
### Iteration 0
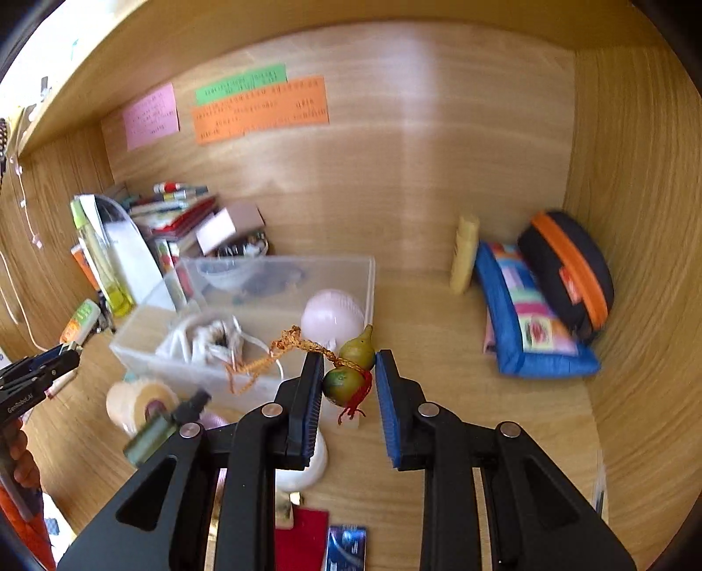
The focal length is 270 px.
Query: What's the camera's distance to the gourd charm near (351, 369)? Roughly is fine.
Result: From the lens, the gourd charm near (351, 369) is about 11 cm away.
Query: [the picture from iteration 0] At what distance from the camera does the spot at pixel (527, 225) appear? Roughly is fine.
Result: Along the camera's viewing axis, the spot at pixel (527, 225) is 30 cm out.

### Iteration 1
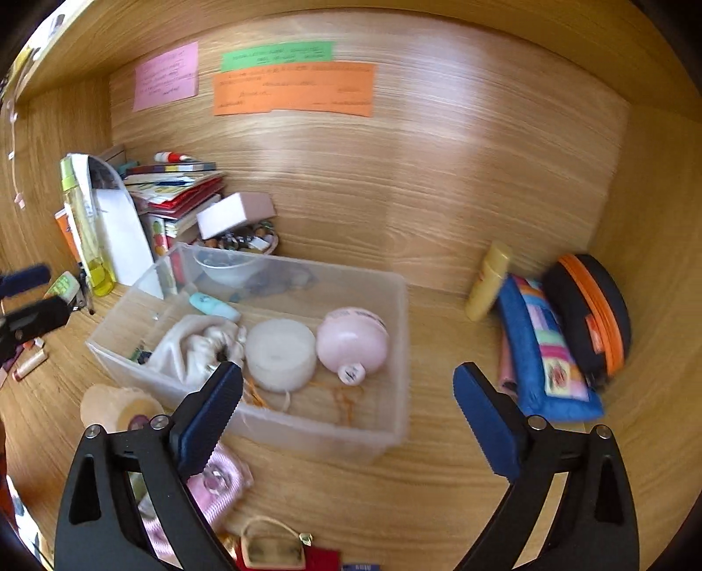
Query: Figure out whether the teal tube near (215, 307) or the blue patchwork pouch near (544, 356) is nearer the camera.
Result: Weighing the blue patchwork pouch near (544, 356) against the teal tube near (215, 307) for camera distance, the nearer is the blue patchwork pouch.
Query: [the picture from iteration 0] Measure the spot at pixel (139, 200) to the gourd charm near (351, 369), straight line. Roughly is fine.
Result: The distance separating the spot at pixel (139, 200) and the gourd charm near (351, 369) is roughly 45 cm.
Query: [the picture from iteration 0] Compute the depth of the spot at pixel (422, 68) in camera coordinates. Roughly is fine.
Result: The camera is separated from the spot at pixel (422, 68) by 22 cm.
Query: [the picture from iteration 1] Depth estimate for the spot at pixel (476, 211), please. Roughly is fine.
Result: The z-distance from the camera to the spot at pixel (476, 211) is 29 cm.
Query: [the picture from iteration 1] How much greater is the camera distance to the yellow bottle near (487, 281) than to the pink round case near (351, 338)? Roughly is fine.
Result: Along the optical axis, the yellow bottle near (487, 281) is offset behind the pink round case near (351, 338) by 7 cm.
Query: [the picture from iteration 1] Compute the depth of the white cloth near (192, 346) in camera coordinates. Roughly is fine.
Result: Looking through the camera, the white cloth near (192, 346) is about 19 cm away.
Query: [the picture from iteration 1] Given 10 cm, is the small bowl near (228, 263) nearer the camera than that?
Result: no
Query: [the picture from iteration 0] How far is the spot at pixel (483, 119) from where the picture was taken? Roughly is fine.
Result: The distance between the lens and the spot at pixel (483, 119) is 24 cm.
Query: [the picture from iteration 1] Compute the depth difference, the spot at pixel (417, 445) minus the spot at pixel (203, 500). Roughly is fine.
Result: Relative to the camera, the spot at pixel (417, 445) is deeper than the spot at pixel (203, 500) by 7 cm.
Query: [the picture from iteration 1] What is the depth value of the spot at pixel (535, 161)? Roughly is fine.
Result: The image puts the spot at pixel (535, 161) at a depth of 23 cm.
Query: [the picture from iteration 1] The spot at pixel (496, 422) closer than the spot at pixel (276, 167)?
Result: yes
